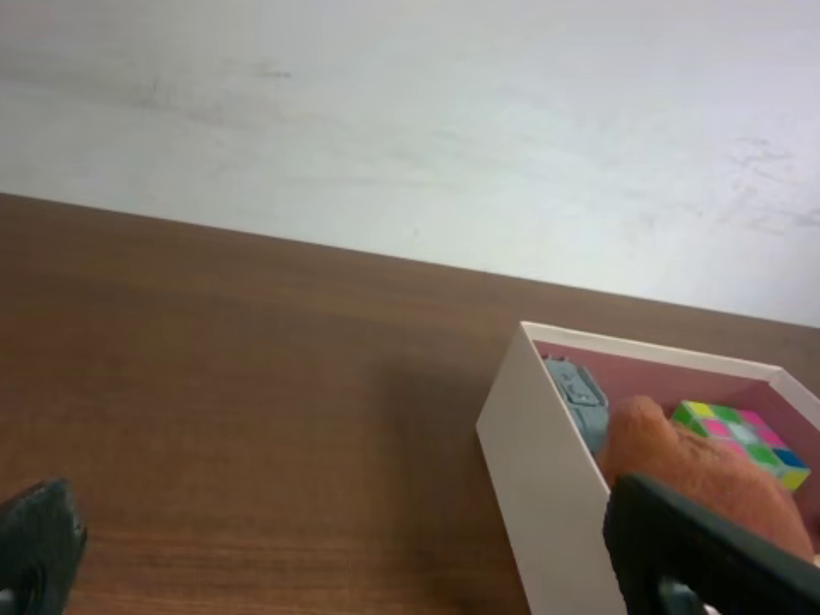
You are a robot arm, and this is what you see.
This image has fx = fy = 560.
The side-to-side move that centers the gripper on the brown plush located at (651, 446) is 5.5 inches to the right.
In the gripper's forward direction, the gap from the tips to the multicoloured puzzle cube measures 8.8 inches.
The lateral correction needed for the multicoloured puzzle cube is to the right.
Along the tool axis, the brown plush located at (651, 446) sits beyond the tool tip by 5.0 inches.
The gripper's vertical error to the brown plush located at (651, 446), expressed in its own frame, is 3.7 inches down.
